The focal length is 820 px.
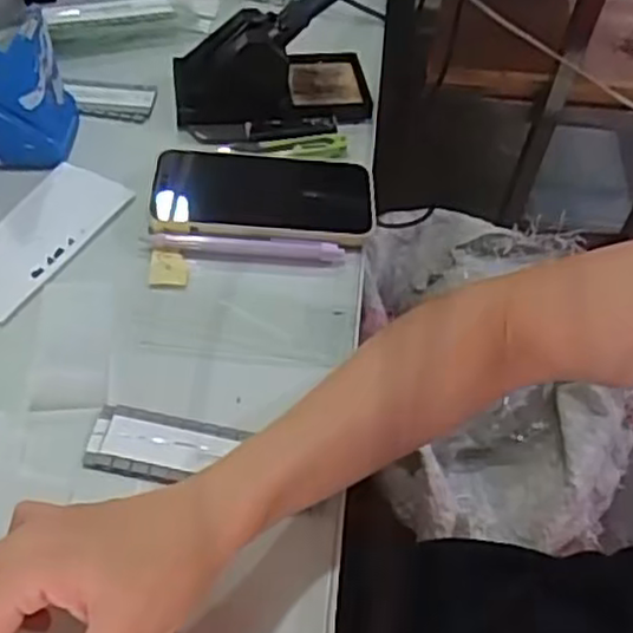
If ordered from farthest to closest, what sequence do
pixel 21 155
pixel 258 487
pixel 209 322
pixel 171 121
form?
pixel 171 121
pixel 21 155
pixel 209 322
pixel 258 487

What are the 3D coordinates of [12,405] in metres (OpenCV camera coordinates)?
(-0.180, 0.053, 0.482)

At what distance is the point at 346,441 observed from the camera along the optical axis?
40.4 cm

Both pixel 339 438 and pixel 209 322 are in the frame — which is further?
pixel 209 322

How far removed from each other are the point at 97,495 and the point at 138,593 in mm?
122

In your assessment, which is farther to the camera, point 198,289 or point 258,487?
point 198,289

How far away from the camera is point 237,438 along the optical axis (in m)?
0.481

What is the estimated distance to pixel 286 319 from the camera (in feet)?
1.793

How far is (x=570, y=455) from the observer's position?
3.197 ft

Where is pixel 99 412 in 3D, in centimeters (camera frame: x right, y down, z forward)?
(-12.8, 5.7, 48.2)

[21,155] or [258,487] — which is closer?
[258,487]

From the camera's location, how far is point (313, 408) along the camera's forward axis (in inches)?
15.55

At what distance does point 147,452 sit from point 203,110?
0.314m

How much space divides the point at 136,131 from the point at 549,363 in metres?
0.380

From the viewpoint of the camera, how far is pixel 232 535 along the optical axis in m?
0.364

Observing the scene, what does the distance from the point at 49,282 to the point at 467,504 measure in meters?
0.607

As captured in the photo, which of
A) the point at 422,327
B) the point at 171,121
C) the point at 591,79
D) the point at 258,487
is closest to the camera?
the point at 258,487

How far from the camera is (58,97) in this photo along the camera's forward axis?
0.615 meters

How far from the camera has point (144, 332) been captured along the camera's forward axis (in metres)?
0.525

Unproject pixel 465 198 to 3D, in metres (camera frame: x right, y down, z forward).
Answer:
(0.338, -0.267, 1.875)

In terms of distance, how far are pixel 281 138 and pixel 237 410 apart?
10.10 inches

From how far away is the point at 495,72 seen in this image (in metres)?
1.357

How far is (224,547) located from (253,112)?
40.5cm
